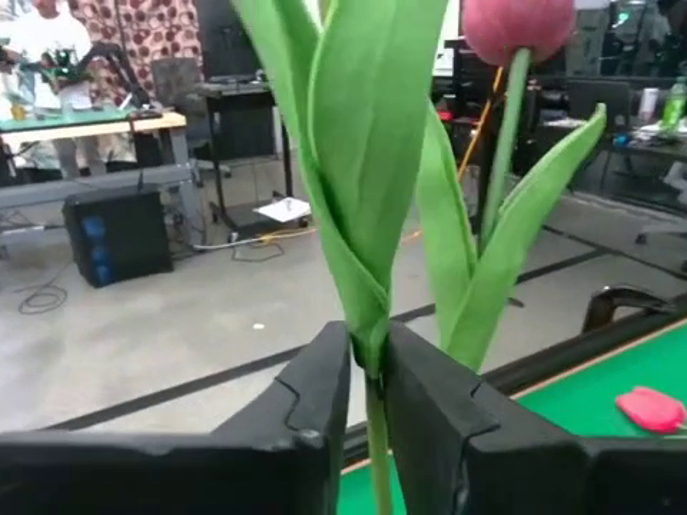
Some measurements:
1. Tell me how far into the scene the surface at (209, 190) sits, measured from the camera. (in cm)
approximately 348.1 cm
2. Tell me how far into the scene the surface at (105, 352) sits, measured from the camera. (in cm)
approximately 185.8 cm
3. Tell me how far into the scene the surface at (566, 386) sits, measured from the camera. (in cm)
approximately 44.1 cm
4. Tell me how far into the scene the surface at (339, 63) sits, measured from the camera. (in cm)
approximately 8.0 cm
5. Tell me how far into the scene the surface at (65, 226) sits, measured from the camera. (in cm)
approximately 247.0 cm
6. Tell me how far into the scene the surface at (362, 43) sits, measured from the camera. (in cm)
approximately 8.0 cm
